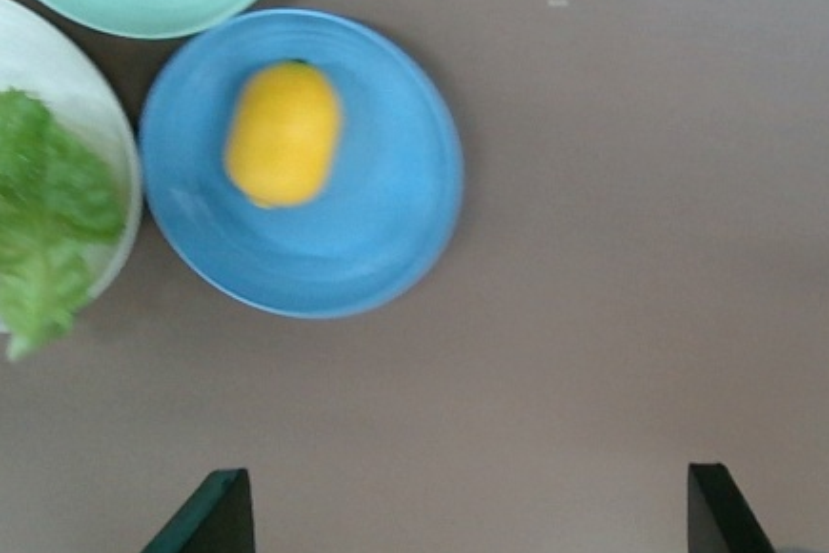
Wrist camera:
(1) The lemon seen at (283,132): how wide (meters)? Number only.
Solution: 0.059
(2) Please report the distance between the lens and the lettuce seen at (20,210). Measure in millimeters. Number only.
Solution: 437
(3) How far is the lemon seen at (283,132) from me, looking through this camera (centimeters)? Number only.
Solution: 41.2
